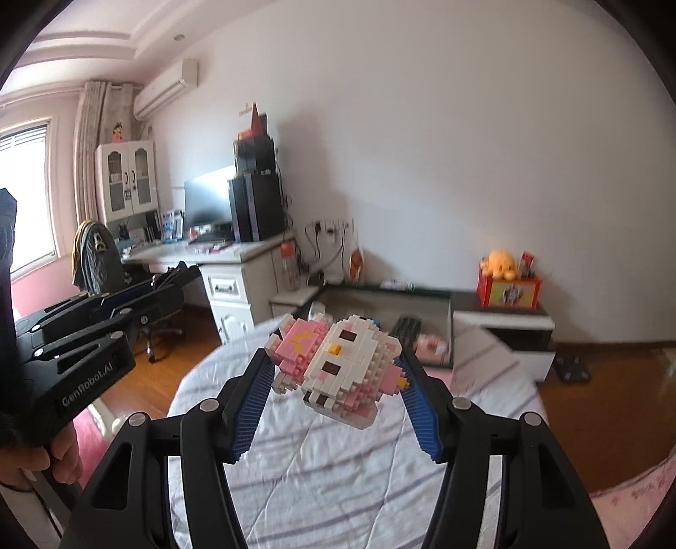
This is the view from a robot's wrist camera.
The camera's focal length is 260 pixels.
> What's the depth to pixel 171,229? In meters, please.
~1.899 m
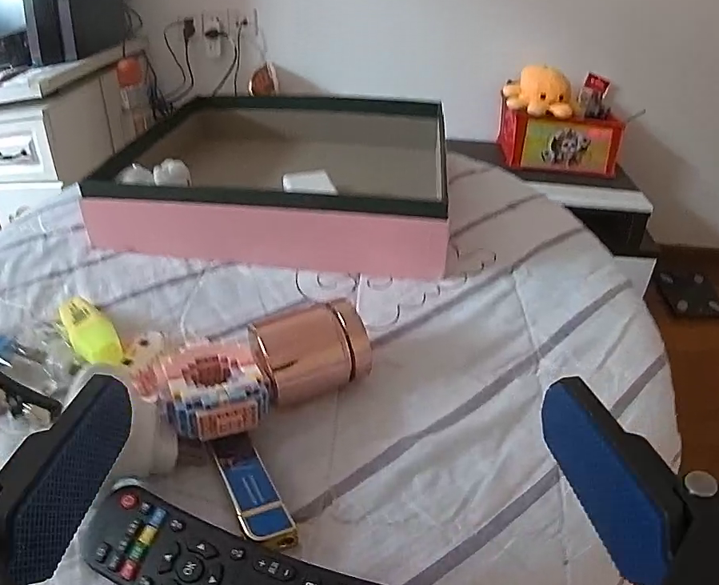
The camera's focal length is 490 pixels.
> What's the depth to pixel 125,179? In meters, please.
~0.360 m
